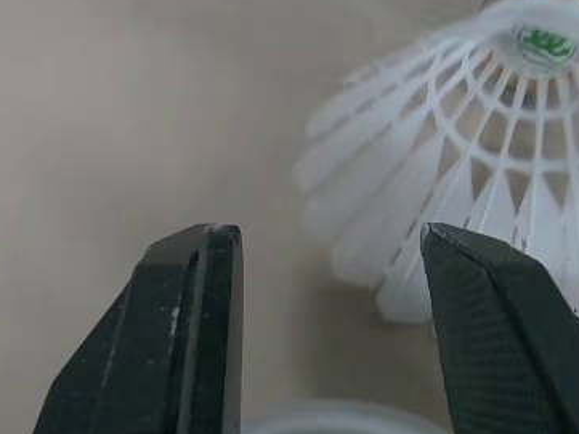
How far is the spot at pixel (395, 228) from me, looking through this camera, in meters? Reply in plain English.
0.130 m.
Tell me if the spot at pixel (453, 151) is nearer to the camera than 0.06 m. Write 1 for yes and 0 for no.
0
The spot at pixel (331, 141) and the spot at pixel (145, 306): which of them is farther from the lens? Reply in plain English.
The spot at pixel (331, 141) is the farther one.
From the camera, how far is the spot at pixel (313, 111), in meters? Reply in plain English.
Around 0.140 m.
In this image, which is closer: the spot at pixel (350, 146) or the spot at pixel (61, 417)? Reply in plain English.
It's the spot at pixel (61, 417).
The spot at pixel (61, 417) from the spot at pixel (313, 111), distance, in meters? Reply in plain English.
Around 0.094 m, point to point.
